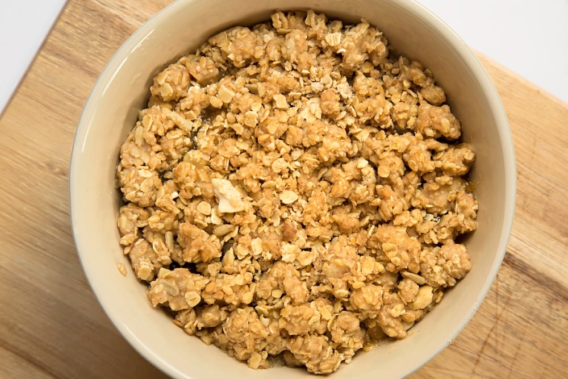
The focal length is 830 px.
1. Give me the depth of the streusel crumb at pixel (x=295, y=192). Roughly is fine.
Around 35 cm
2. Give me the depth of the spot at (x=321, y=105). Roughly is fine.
Around 36 cm
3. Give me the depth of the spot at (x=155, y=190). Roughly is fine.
Around 35 cm
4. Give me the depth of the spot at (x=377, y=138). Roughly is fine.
Around 36 cm
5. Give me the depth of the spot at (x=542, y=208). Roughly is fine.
Around 39 cm
